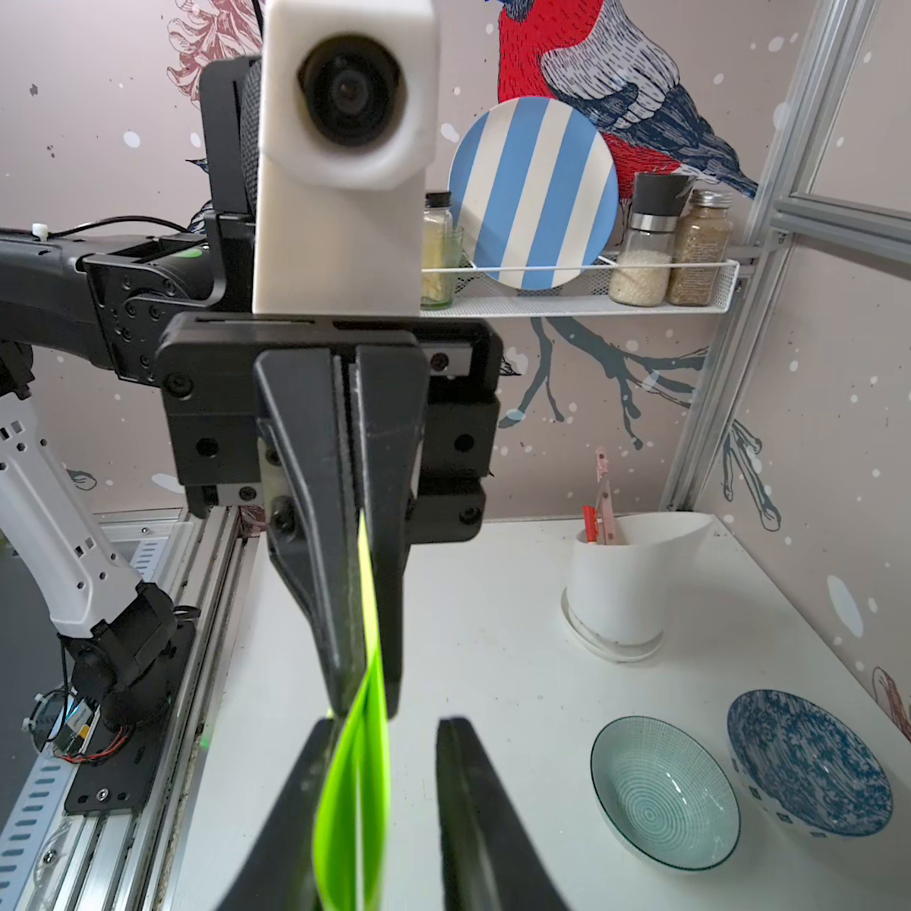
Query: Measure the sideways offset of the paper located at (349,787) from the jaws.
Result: 0.2 in to the left, approximately.
